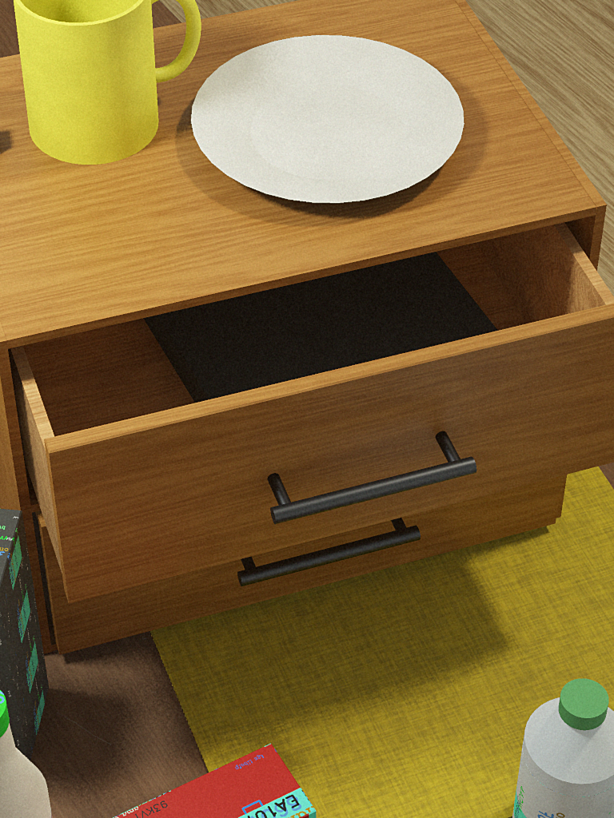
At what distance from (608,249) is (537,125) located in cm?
161.4

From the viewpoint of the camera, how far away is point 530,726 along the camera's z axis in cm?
125.3

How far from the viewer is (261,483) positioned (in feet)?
4.036

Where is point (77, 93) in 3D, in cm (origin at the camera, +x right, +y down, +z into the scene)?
(-14.8, -20.4, 127.6)

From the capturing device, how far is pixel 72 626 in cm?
139.3

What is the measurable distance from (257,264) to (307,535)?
179mm

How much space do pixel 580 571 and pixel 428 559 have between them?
0.372 feet

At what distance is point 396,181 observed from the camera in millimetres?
1284

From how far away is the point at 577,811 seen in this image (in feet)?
4.102

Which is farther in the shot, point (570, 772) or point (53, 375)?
point (53, 375)

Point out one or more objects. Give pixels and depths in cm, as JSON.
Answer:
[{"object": "plate", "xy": [327, 118], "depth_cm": 134.7}]

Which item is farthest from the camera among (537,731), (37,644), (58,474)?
(37,644)

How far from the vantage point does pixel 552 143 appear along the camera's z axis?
1.336 meters

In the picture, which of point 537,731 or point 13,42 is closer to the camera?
point 537,731

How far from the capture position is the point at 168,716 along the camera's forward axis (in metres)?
1.387

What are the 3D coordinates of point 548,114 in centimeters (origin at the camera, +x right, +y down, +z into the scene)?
(38.8, -47.2, 316.3)

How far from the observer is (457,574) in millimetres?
1475

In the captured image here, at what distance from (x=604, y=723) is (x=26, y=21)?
1.878 feet
